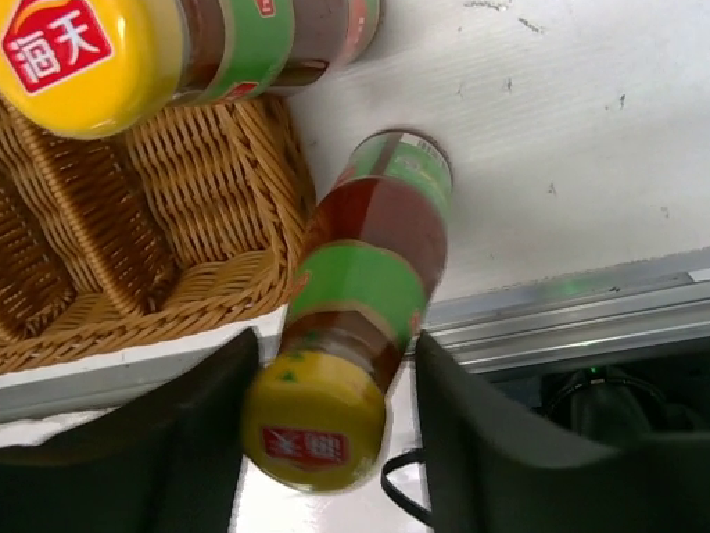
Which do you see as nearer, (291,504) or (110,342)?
(110,342)

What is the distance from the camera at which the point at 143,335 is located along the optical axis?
279mm

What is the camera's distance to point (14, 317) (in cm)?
30.7

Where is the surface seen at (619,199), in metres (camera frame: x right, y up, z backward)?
(0.130, 0.033, -0.266)

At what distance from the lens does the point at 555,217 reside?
0.276m

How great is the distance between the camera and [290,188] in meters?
0.234

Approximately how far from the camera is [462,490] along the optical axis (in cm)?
7.9

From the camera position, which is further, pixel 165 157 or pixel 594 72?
pixel 165 157

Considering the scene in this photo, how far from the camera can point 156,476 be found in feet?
0.237

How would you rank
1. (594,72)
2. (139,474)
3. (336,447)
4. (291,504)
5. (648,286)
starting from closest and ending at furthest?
(139,474) < (336,447) < (594,72) < (648,286) < (291,504)

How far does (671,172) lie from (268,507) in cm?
35.1

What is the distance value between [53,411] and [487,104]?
38.6cm

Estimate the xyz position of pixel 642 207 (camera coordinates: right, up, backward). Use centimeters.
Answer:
(14.2, 2.9, -26.5)

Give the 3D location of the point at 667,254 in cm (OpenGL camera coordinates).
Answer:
(15.9, 0.6, -27.4)

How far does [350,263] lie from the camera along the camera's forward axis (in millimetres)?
151

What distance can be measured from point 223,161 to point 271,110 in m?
0.061

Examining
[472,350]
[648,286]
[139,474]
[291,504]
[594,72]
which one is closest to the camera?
[139,474]

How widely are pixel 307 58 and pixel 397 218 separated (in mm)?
55

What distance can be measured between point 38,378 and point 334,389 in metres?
0.375

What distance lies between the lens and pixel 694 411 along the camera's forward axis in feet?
0.996

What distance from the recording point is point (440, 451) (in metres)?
0.099

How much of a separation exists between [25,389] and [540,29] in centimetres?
42.3

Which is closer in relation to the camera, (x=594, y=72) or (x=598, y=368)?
(x=594, y=72)
